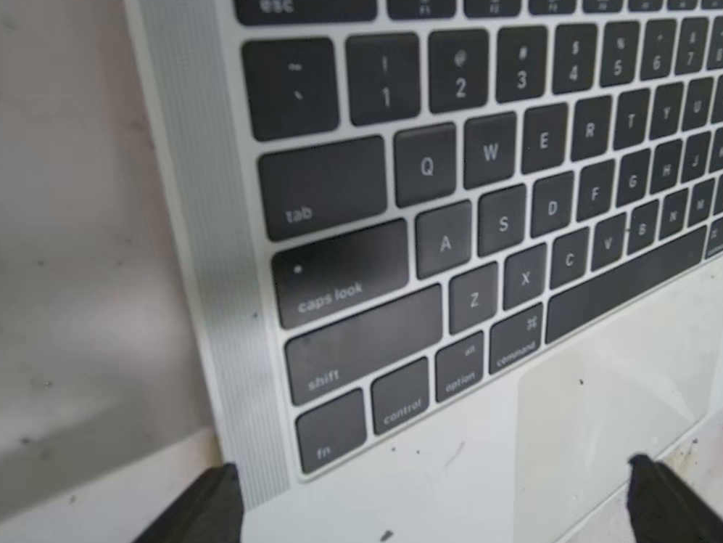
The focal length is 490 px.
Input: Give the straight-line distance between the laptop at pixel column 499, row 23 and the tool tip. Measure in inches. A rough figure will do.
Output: Approximately 4 inches.
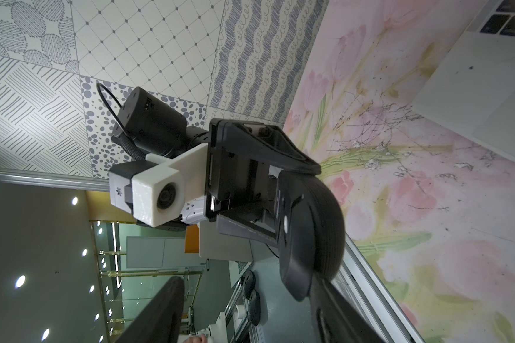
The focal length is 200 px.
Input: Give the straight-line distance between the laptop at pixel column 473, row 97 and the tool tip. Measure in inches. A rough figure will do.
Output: Approximately 13 inches.
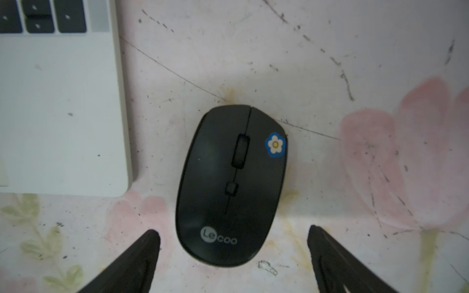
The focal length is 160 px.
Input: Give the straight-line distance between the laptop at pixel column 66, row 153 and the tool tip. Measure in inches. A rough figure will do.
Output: Approximately 5 inches.
